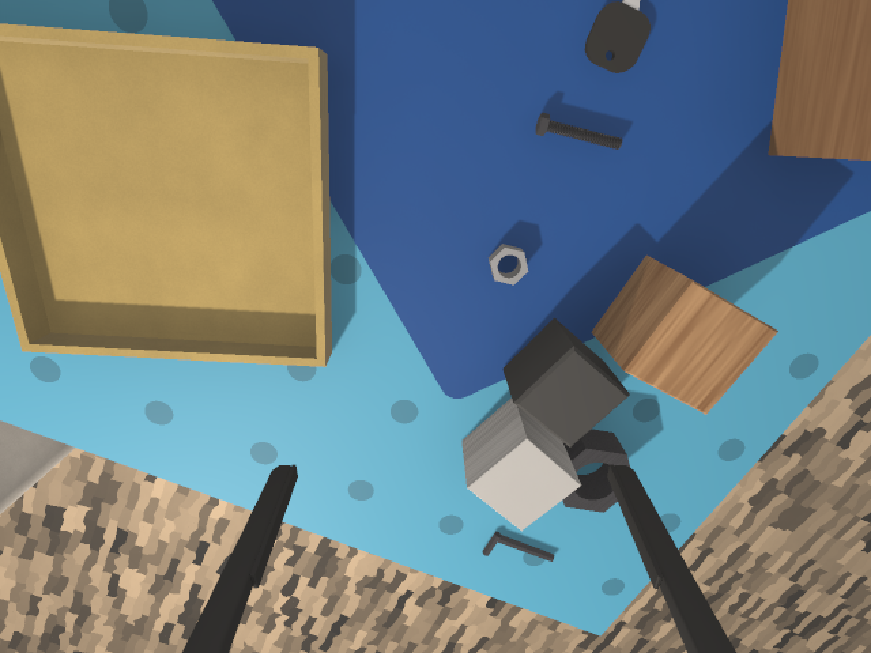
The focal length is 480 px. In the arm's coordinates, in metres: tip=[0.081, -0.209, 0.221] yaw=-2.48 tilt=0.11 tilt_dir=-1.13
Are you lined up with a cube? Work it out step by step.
Cube: pixel (562, 384)
Where the gripper would land: (440, 305)
Error right in the image ≈ 0.053 m
Error up in the image ≈ -0.025 m
Image right, in the arm's axes = (cos(yaw), sin(yaw)) = (cos(-2.48), sin(-2.48)) = (-0.789, -0.614)
Image up, in the arm's axes = (-sin(yaw), cos(yaw)) = (0.614, -0.789)
Move = error right · image right + error up · image up = 0.053 · (-0.789, -0.614) + (-0.025) · (0.614, -0.789) = (-0.057, -0.013) m
New position = tip + move = (0.081, -0.209) + (-0.057, -0.013) = (0.024, -0.222) m
Distance to move = √((-0.057)² + (-0.013)²) = 0.058 m
Lined up (within 0.02 m)? 0.058 ≥ 0.02, so no
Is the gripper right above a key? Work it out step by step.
Key: pixel (618, 36)
Where the gripper would land: (440, 305)
Error right in the image ≈ 0.072 m
Error up in the image ≈ 0.114 m
Image right, in the arm's axes = (cos(yaw), sin(yaw)) = (cos(-2.48), sin(-2.48)) = (-0.789, -0.614)
Image up, in the arm's axes = (-sin(yaw), cos(yaw)) = (0.614, -0.789)
Move = error right · image right + error up · image up = 0.072 · (-0.789, -0.614) + 0.114 · (0.614, -0.789) = (0.013, -0.134) m
New position = tip + move = (0.081, -0.209) + (0.013, -0.134) = (0.094, -0.343) m
Distance to move = √(0.013² + (-0.134)²) = 0.135 m
Lined up (within 0.02 m)? 0.135 ≥ 0.02, so no
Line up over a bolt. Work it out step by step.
Bolt: pixel (574, 132)
Where the gripper would land: (440, 305)
Error right in the image ≈ 0.057 m
Error up in the image ≈ 0.078 m
Image right, in the arm's axes = (cos(yaw), sin(yaw)) = (cos(-2.48), sin(-2.48)) = (-0.789, -0.614)
Image up, in the arm's axes = (-sin(yaw), cos(yaw)) = (0.614, -0.789)
Move = error right · image right + error up · image up = 0.057 · (-0.789, -0.614) + 0.078 · (0.614, -0.789) = (0.003, -0.097) m
New position = tip + move = (0.081, -0.209) + (0.003, -0.097) = (0.084, -0.306) m
Distance to move = √(0.003² + (-0.097)²) = 0.097 m
Lined up already (within 0.02 m)? 0.097 ≥ 0.02, so no
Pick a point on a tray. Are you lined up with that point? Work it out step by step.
Tray: pixel (165, 196)
Where the gripper would land: (440, 305)
Error right in the image ≈ -0.122 m
Error up in the image ≈ 0.055 m
Image right, in the arm's axes = (cos(yaw), sin(yaw)) = (cos(-2.48), sin(-2.48)) = (-0.789, -0.614)
Image up, in the arm's axes = (-sin(yaw), cos(yaw)) = (0.614, -0.789)
Move = error right · image right + error up · image up = -0.122 · (-0.789, -0.614) + 0.055 · (0.614, -0.789) = (0.130, 0.032) m
New position = tip + move = (0.081, -0.209) + (0.130, 0.032) = (0.211, -0.177) m
Distance to move = √(0.130² + 0.032²) = 0.134 m
Lined up (within 0.02 m)? 0.134 ≥ 0.02, so no
